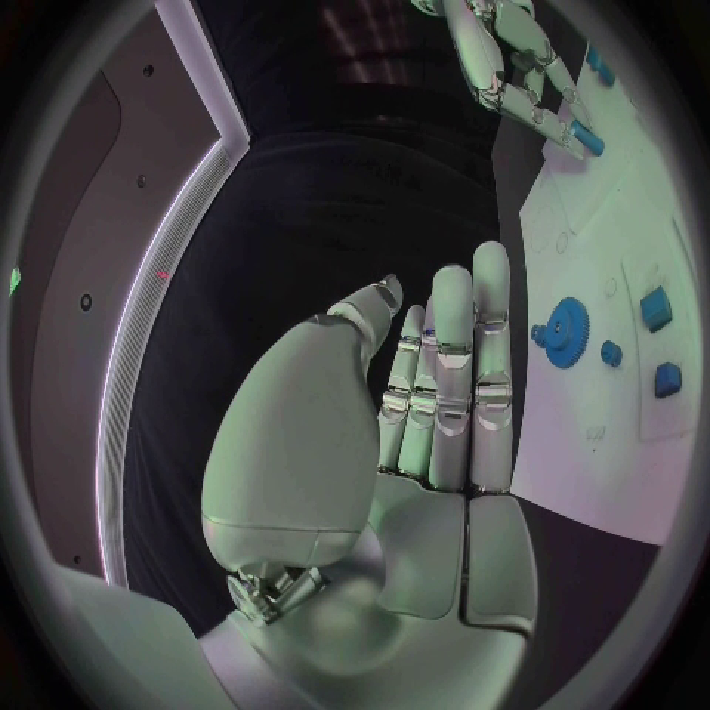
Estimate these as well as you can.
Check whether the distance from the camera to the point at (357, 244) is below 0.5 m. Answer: no
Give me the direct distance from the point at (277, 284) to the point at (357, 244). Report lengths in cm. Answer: 34.8 cm
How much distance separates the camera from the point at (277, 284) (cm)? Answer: 76.7 cm
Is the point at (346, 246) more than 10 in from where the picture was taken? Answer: yes
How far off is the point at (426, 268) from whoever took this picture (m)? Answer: 0.670 m
